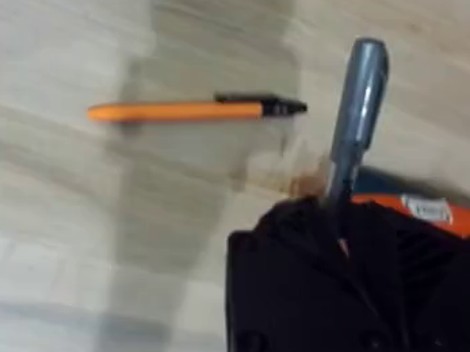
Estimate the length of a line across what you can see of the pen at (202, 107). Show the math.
True size ≈ 14.6 cm
Edge pixels: (87, 111), (305, 104)
Size in pixels = √((305 − 87)² + (111 − 104)²) = 218 px
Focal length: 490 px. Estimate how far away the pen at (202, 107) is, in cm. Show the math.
Distance = focal length × true size / size in pixels = 490 × 14.6 / 218 = 32.8 cm
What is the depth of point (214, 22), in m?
0.310
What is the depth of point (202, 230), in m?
0.371
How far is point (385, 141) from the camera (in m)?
0.375
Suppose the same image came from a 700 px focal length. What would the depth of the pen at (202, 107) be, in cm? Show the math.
Distance = focal length × true size / size in pixels = 700 × 14.6 / 218 = 46.9 cm
